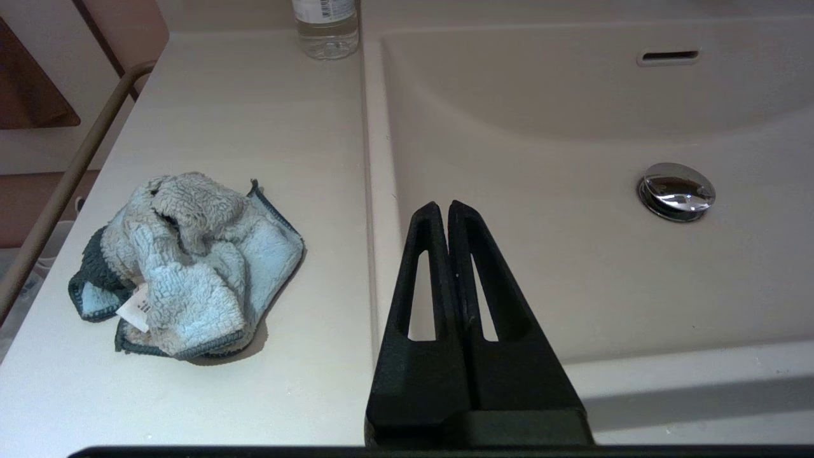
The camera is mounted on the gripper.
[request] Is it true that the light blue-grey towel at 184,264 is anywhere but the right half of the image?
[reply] yes
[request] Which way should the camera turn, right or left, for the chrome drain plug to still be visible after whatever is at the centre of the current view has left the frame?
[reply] right
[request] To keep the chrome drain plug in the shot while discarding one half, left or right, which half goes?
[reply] left
